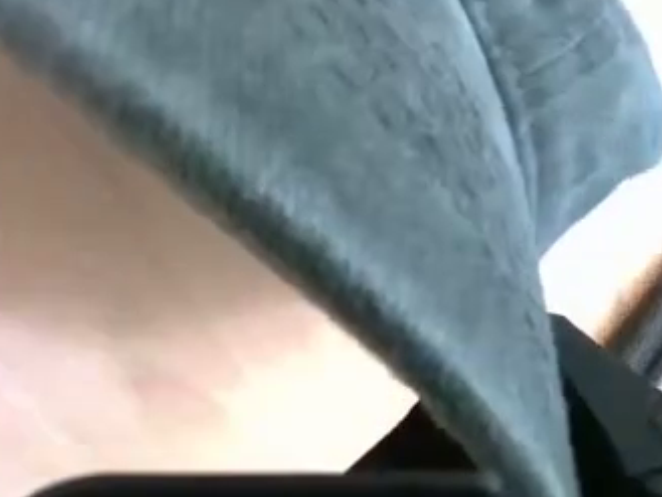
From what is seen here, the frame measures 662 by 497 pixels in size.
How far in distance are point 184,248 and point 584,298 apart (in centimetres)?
25.9

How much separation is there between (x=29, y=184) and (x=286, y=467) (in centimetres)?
11.4

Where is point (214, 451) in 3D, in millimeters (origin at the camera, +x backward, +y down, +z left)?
(-182, 54, 30)

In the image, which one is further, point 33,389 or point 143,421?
point 143,421

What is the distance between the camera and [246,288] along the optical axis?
175 millimetres

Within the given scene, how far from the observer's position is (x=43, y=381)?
0.477 ft

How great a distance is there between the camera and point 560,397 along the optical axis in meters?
0.073

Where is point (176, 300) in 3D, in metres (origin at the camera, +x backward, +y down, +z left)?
(-0.161, 0.012, 0.035)

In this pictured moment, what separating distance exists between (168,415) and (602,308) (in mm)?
281

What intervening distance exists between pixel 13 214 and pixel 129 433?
0.196 ft

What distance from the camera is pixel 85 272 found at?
14.5 centimetres

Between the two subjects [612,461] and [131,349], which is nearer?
[612,461]

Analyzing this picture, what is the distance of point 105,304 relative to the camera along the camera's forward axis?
0.150 m

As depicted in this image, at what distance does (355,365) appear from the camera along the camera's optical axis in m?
0.214

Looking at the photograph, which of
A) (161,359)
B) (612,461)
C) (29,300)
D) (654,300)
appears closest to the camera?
(612,461)

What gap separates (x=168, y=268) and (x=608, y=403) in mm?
113

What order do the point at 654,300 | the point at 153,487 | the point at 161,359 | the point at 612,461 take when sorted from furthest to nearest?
the point at 654,300 > the point at 161,359 > the point at 612,461 > the point at 153,487

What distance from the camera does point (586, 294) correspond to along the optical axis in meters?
0.347

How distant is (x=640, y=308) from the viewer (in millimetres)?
408

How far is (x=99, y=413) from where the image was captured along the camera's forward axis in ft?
0.513

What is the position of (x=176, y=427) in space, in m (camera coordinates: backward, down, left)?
(-0.172, 0.045, 0.037)

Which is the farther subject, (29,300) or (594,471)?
(29,300)

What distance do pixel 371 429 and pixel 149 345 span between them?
96 mm
